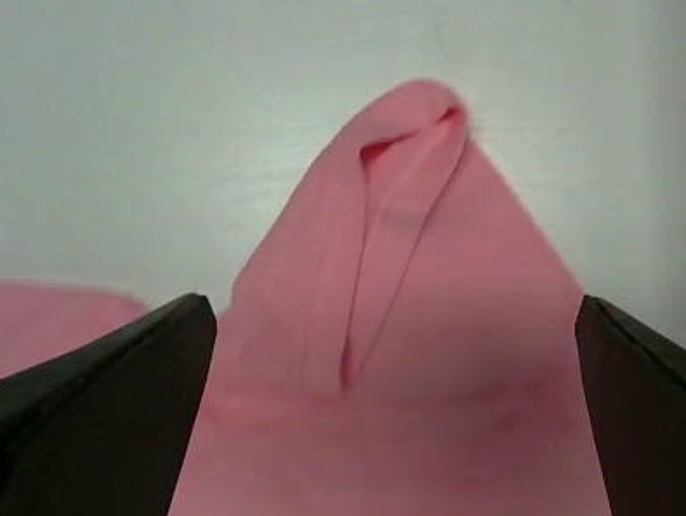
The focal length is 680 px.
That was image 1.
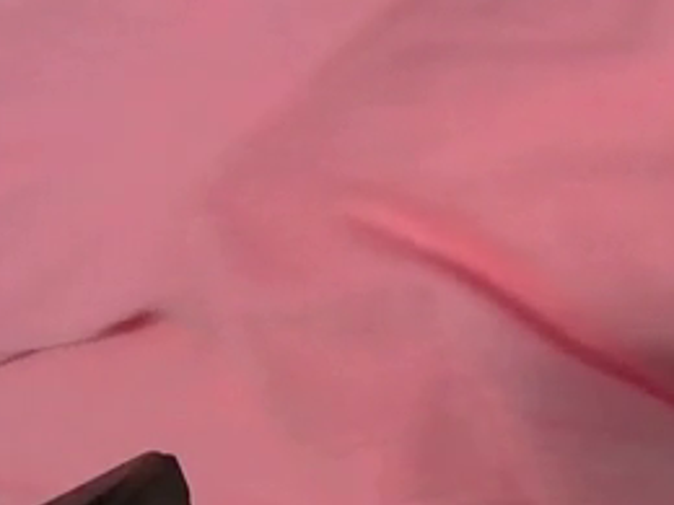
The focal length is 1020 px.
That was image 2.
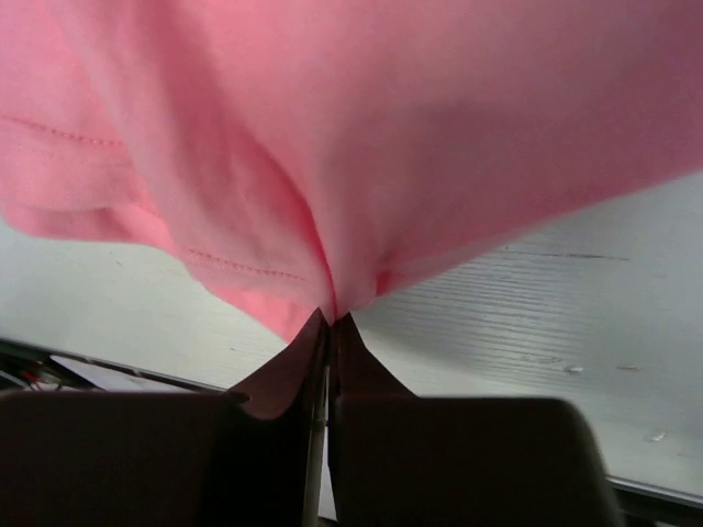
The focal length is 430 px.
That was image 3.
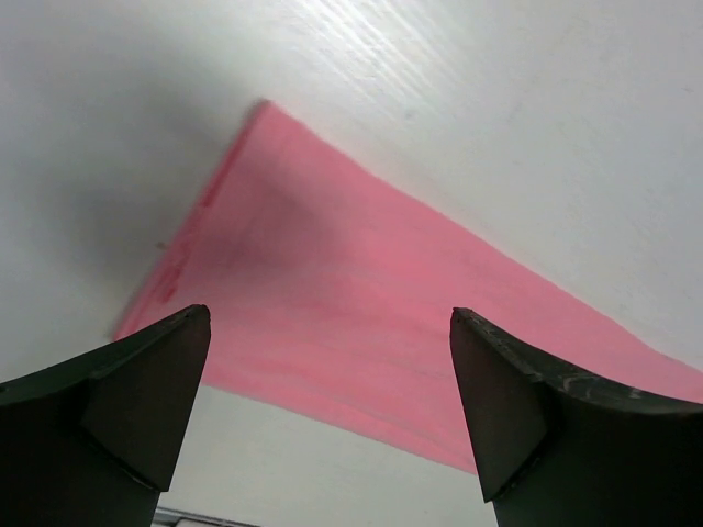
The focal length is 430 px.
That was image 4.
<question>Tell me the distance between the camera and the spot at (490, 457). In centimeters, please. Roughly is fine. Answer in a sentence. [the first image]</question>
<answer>Along the camera's viewing axis, the spot at (490, 457) is 31 centimetres out.</answer>
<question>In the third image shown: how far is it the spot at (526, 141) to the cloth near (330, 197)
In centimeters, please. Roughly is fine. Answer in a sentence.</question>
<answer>The estimated distance from the cloth near (330, 197) to the spot at (526, 141) is 5 centimetres.</answer>
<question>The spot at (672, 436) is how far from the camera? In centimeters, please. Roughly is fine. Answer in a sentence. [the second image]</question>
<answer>The distance between the lens and the spot at (672, 436) is 25 centimetres.</answer>
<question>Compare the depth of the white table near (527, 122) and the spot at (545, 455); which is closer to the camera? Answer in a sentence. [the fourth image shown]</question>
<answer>Looking at the white table near (527, 122) and the spot at (545, 455), the camera sits closer to the spot at (545, 455).</answer>
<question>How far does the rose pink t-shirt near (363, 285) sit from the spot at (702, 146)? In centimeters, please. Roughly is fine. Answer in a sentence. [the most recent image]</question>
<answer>The straight-line distance between the spot at (702, 146) and the rose pink t-shirt near (363, 285) is 25 centimetres.</answer>
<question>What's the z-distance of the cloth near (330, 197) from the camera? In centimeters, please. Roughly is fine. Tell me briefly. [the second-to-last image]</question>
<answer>The depth of the cloth near (330, 197) is 11 centimetres.</answer>
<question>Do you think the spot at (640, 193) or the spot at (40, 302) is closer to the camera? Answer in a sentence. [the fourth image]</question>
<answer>Weighing the spot at (640, 193) against the spot at (40, 302) for camera distance, the nearer is the spot at (40, 302).</answer>
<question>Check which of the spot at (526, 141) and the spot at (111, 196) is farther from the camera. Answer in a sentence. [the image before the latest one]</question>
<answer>Seen from the camera, of the spot at (526, 141) and the spot at (111, 196) the further one is the spot at (111, 196).</answer>
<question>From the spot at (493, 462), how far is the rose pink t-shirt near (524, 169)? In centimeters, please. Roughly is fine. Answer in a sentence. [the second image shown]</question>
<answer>A straight line from the spot at (493, 462) to the rose pink t-shirt near (524, 169) would be 8 centimetres long.</answer>
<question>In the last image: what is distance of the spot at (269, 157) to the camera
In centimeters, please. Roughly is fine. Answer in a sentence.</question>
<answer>From the lens, the spot at (269, 157) is about 23 centimetres away.</answer>
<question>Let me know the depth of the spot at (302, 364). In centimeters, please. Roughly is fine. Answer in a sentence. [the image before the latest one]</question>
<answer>Along the camera's viewing axis, the spot at (302, 364) is 9 centimetres out.</answer>
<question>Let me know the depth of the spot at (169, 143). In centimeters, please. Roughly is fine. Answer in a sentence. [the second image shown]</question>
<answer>From where the picture was taken, the spot at (169, 143) is about 30 centimetres away.</answer>
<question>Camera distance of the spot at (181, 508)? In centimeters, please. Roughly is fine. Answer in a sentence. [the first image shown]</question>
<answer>Measured from the camera, the spot at (181, 508) is 33 centimetres away.</answer>
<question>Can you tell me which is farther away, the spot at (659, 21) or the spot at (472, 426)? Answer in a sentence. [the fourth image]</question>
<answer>Comparing the spot at (472, 426) and the spot at (659, 21), the more distant object is the spot at (659, 21).</answer>
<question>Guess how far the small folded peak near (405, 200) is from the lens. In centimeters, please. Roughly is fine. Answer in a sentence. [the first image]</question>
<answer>From where the picture was taken, the small folded peak near (405, 200) is about 31 centimetres away.</answer>
